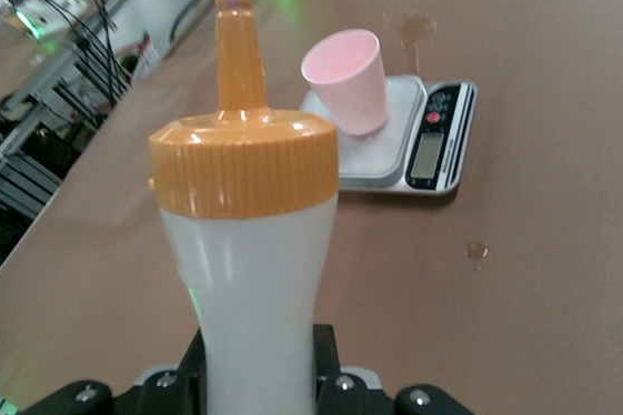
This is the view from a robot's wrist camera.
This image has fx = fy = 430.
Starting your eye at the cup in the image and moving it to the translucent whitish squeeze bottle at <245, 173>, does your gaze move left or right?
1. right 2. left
2
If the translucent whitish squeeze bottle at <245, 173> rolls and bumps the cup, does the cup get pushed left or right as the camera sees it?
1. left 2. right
2
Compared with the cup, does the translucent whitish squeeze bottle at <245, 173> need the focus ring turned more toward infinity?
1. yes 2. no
2
